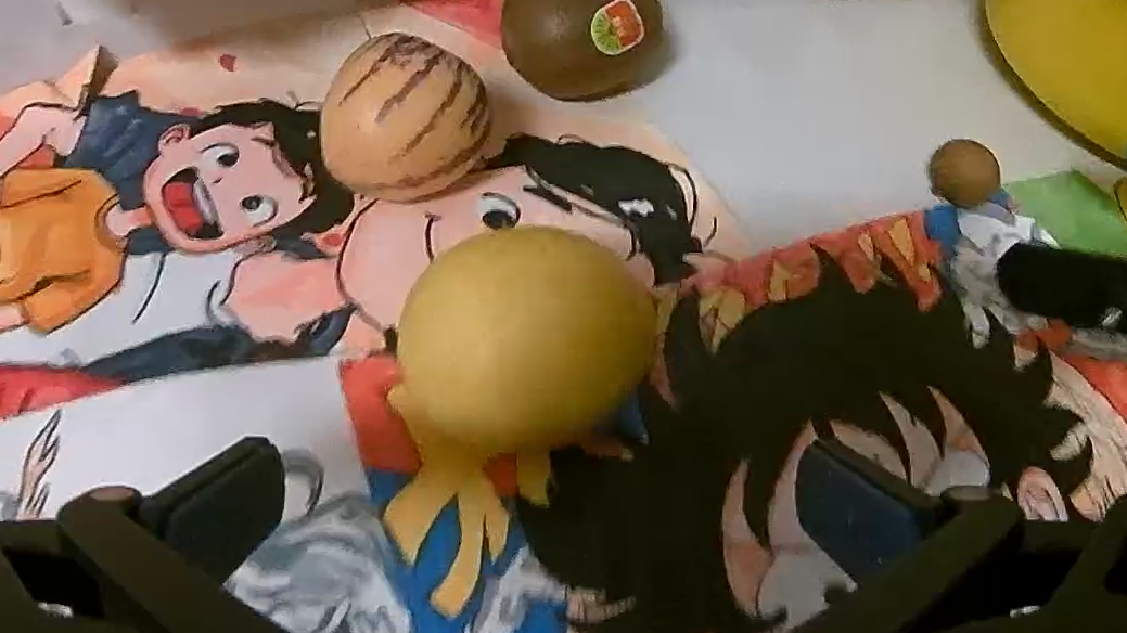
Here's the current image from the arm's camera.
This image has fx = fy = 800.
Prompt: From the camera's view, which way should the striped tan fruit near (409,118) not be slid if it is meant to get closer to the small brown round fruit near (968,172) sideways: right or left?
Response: left

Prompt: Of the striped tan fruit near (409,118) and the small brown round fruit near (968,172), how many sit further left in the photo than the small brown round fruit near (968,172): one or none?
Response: one

